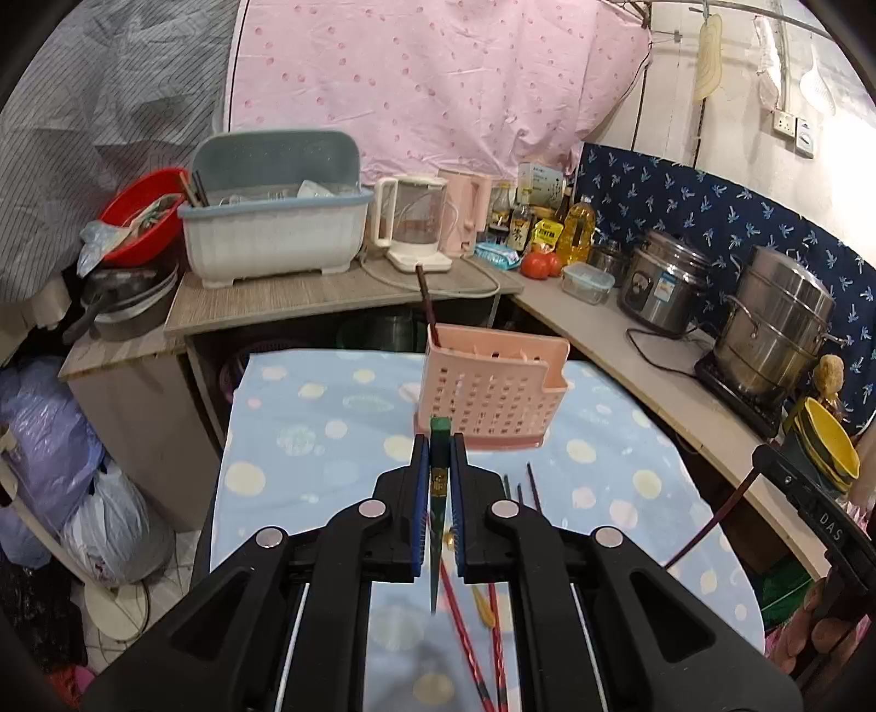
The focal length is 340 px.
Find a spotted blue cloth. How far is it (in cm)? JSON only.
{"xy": [317, 421], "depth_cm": 43.3}
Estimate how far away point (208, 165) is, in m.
0.530
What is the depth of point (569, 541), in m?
0.070
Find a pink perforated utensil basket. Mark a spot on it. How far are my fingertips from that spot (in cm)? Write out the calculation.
Where the fingertips would meet: at (438, 443), depth ≈ 13.1 cm
Pink perforated utensil basket: at (500, 386), depth ≈ 38.8 cm
Ahead = object depth - fingertip depth = 38.8 - 13.1 = 25.7 cm
Right of the fingertips ≈ 7.1 cm
Down from the fingertips ≈ 0.1 cm
Distance = sqrt(ahead^2 + right^2 + down^2) = sqrt(25.7^2 + 7.1^2 + 0.1^2) = 26.7 cm
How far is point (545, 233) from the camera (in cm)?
106.8
